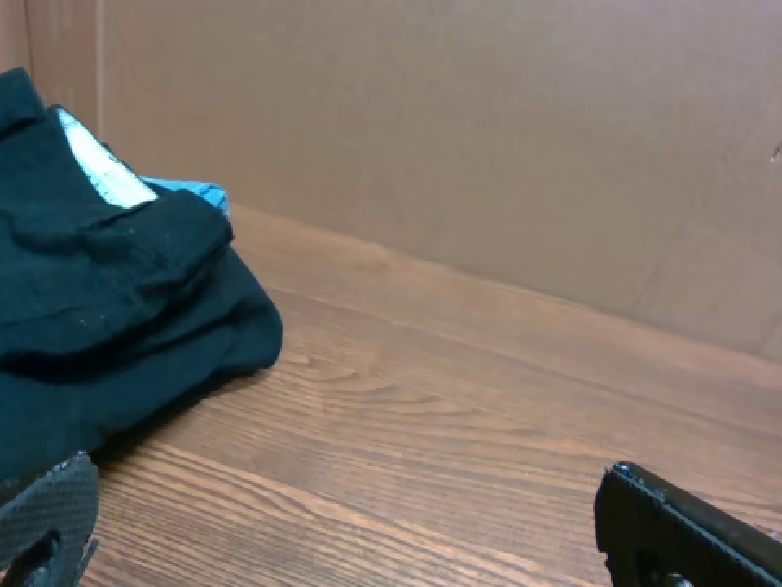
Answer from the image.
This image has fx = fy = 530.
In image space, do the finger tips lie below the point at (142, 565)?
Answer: No.
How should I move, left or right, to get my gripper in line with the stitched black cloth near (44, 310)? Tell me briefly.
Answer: Going by the photo, left.
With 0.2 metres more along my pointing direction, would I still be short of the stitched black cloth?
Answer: No.
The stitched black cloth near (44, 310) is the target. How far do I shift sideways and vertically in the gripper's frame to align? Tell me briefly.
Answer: Shift 0.137 metres to the left and 0.036 metres down.
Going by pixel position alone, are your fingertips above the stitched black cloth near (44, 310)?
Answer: No.
